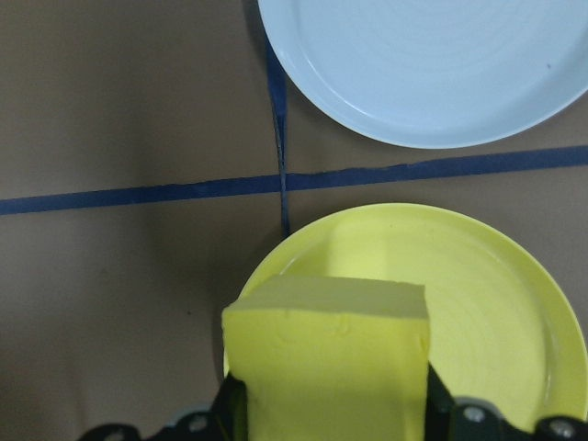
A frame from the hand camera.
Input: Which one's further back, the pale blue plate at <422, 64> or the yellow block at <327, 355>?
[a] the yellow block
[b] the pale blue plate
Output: [b] the pale blue plate
